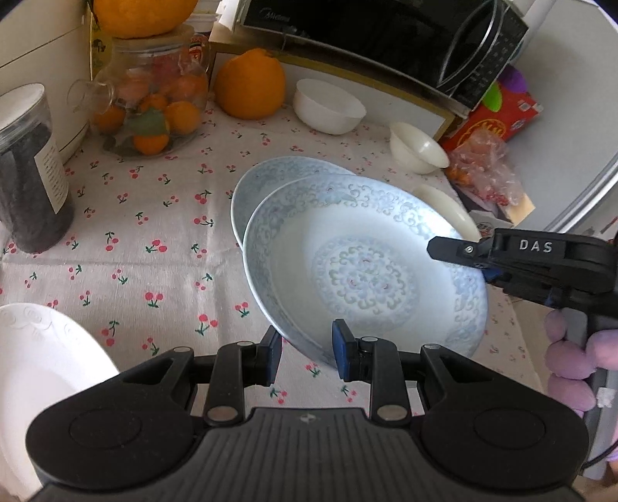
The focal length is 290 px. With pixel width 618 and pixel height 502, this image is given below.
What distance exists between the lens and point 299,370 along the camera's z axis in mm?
198

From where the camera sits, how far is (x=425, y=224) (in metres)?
0.225

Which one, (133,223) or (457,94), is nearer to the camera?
(133,223)

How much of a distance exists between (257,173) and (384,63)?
0.970ft

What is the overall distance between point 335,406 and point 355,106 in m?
0.410

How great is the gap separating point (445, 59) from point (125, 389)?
1.799 ft

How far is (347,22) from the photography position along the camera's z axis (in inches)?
11.29

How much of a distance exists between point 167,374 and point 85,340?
0.103 m

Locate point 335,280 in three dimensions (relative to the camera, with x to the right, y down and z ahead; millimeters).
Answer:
(20, 12, 197)

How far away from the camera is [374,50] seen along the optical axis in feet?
1.085

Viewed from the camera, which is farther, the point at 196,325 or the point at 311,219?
the point at 311,219

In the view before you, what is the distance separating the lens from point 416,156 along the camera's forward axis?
0.382 meters

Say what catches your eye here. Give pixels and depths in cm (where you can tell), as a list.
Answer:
- microwave (386, 34): 30.8 cm
- white embossed plate (39, 366)
- dark jar (30, 170)
- blue-patterned plate (363, 278): 20.4 cm

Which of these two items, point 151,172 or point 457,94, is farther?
point 457,94

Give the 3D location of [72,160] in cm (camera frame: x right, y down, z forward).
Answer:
(-24.7, -10.8, 21.4)

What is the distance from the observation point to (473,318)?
0.585 ft

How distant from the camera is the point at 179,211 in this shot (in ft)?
0.759

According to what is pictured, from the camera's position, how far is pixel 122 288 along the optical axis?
0.588 feet
